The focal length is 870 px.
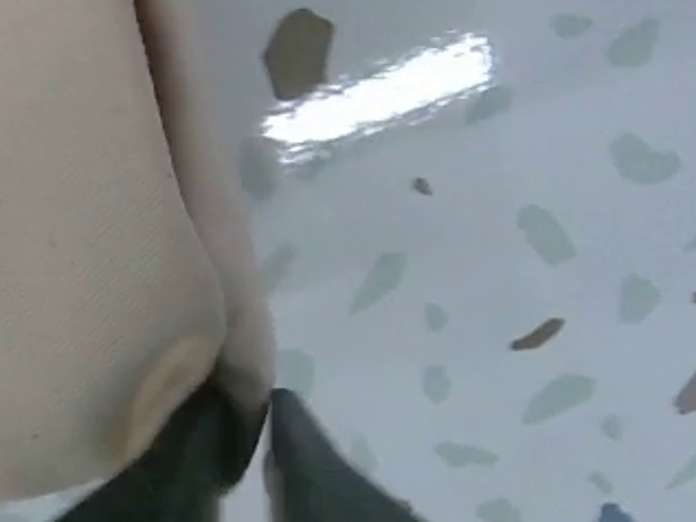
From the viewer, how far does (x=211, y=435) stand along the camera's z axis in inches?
5.19

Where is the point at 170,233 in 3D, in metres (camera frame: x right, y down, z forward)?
(-0.033, -0.005, 0.160)

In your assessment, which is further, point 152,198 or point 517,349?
point 517,349

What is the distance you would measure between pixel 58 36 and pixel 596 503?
0.20 m

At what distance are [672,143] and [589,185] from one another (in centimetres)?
2.1

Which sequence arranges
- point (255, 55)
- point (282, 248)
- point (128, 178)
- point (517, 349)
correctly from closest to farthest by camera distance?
point (128, 178), point (255, 55), point (282, 248), point (517, 349)

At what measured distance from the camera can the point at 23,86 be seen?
0.15 metres

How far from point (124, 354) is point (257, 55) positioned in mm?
68

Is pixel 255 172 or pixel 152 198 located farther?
pixel 255 172

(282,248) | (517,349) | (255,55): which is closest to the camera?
(255,55)

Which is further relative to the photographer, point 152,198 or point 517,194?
point 517,194

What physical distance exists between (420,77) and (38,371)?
0.10m

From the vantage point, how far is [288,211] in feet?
0.65

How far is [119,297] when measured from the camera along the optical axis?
161 millimetres

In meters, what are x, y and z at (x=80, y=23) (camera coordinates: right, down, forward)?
(-0.048, -0.043, 0.152)

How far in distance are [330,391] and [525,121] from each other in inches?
3.18

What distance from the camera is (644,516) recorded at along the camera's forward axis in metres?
0.26

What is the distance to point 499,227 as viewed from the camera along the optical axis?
0.21m

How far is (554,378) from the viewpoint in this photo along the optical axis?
0.23 metres

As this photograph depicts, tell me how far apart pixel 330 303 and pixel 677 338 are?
3.72 inches

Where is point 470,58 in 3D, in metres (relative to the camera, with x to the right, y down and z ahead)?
(0.026, -0.043, 0.191)

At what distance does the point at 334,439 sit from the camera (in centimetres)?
22.8

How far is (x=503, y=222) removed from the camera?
0.21 metres
